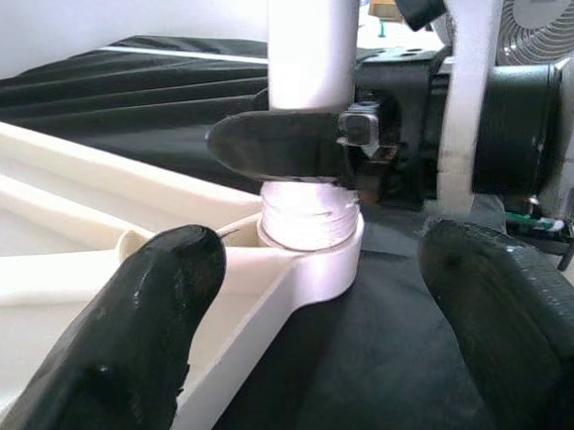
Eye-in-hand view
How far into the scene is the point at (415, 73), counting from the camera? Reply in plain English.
The camera is 0.13 m from the point at (415, 73).
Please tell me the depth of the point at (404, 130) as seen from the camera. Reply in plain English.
Its depth is about 0.14 m.
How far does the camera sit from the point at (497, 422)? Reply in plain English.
I'd estimate 0.07 m.
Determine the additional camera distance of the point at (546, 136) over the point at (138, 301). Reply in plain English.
0.05 m.
